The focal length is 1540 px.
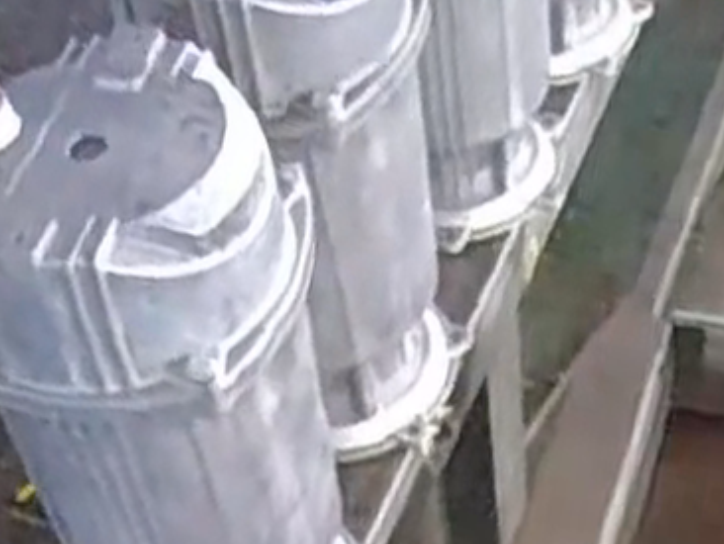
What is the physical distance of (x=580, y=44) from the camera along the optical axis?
99.2 centimetres

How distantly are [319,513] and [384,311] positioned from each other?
0.130 meters

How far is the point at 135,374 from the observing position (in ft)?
1.728

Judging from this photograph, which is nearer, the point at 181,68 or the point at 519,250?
the point at 181,68

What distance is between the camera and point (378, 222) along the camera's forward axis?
27.54 inches

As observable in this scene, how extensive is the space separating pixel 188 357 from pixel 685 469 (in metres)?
0.443

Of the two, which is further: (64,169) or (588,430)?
(588,430)

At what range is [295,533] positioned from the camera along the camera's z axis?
2.059 ft

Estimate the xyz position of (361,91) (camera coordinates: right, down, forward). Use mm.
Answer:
(0, -75, 641)

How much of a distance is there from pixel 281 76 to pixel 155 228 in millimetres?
129

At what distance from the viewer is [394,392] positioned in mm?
797

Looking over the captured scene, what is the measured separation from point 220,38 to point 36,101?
80 mm

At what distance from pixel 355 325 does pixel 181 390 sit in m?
0.204

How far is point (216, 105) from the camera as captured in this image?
0.541 m

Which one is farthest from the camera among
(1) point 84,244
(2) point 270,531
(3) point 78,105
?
(2) point 270,531

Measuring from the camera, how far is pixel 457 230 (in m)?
0.893

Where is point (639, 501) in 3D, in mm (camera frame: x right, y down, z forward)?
(156, 129, 868)

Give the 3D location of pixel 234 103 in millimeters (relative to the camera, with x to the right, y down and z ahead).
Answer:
(-45, -59, 542)

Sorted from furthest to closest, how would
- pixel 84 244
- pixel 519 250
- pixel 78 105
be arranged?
pixel 519 250 > pixel 78 105 > pixel 84 244

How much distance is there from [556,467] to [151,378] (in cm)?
30.4

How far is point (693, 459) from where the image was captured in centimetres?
89.1

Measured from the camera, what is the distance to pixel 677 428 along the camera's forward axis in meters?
0.896

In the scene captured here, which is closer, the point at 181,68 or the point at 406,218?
the point at 181,68
